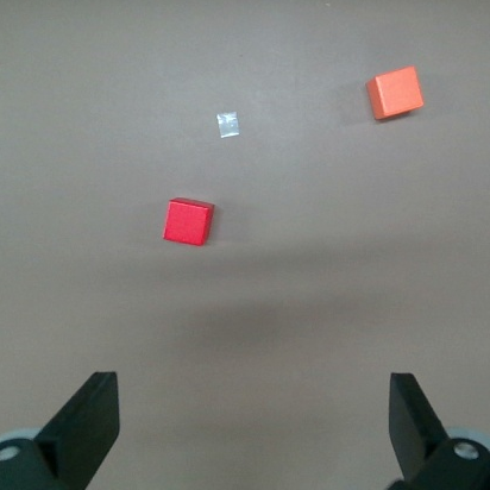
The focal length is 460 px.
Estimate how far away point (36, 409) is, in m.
0.619
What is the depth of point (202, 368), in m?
0.622
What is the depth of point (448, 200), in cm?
61.3
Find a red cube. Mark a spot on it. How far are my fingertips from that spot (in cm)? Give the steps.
Where the fingertips would meet: pixel (255, 383), depth ≈ 16.4 cm
Red cube: pixel (188, 221), depth ≈ 55.2 cm
Ahead = object depth − fingertip depth = 55.2 − 16.4 = 38.8 cm
Right of the fingertips ≈ -10.4 cm
Down from the fingertips ≈ -4.8 cm
Distance = √(ahead² + right² + down²) = √(38.8² + (-10.4)² + (-4.8)²) = 40.5 cm
